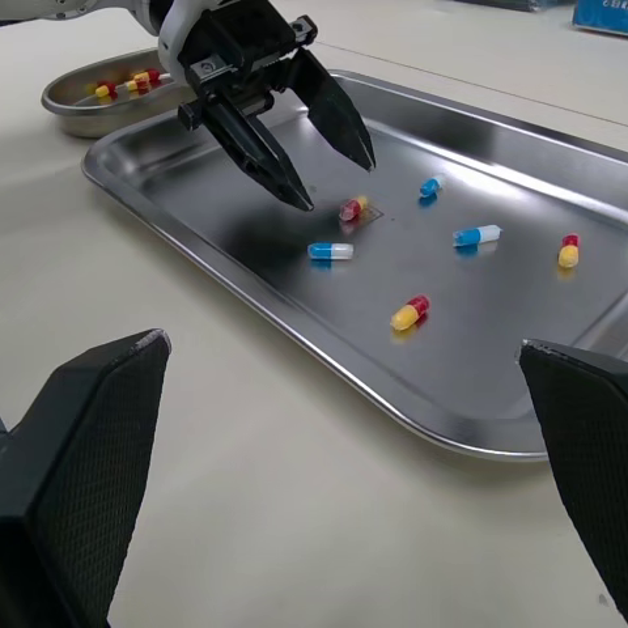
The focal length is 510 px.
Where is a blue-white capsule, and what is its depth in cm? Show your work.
Position in the image: (322, 249)
Edges: (308, 251), (352, 251)
Span in pixels = 352 - 308 = 44 px
Real span ≈ 2.2 cm
Distance = focal length × real span / span in pixels = 510 × 2.2 / 44 = 25.5 cm
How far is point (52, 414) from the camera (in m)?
0.066
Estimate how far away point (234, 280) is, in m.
0.215
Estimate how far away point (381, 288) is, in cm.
24.0
